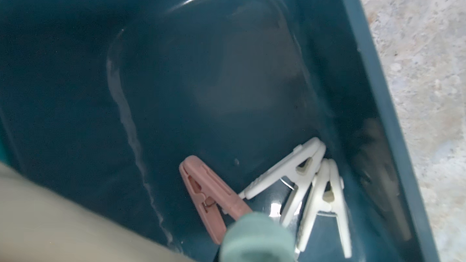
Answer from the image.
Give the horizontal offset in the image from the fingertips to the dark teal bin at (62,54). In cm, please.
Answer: 11.6 cm left
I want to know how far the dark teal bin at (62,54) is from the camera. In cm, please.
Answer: 12.7 cm
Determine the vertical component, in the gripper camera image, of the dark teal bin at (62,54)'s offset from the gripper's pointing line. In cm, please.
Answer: 6.1 cm up
